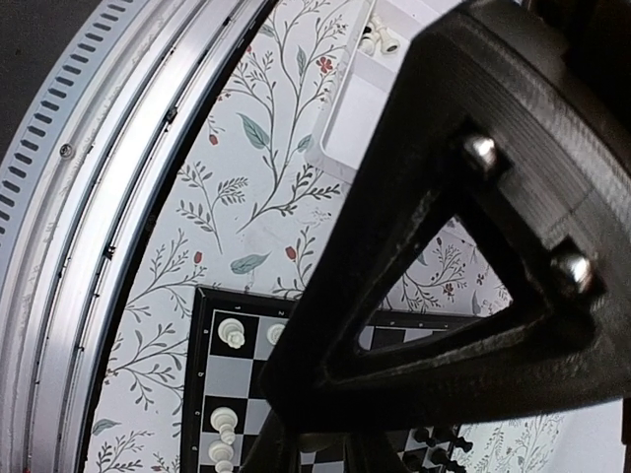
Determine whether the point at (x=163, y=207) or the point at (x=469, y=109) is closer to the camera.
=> The point at (x=469, y=109).
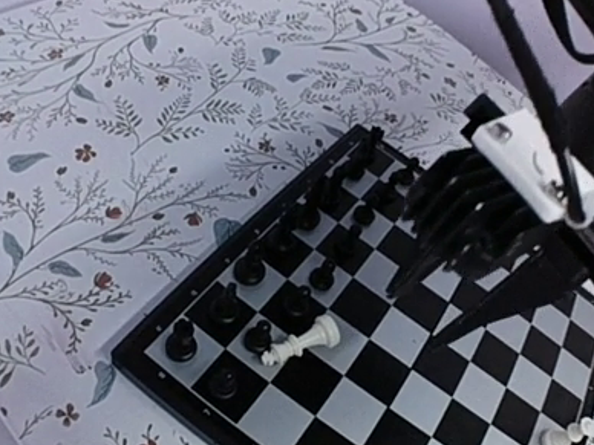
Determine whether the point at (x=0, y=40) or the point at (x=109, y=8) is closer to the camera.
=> The point at (x=0, y=40).
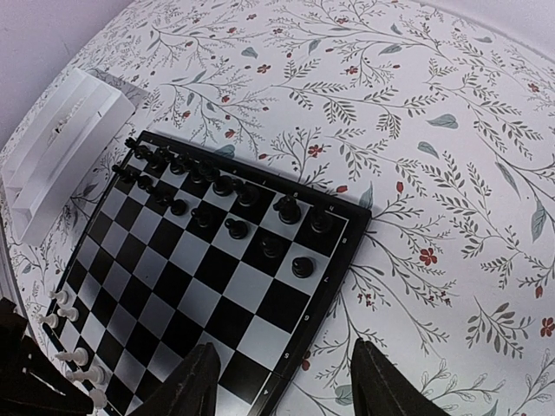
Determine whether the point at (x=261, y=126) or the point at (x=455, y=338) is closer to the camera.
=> The point at (x=455, y=338).
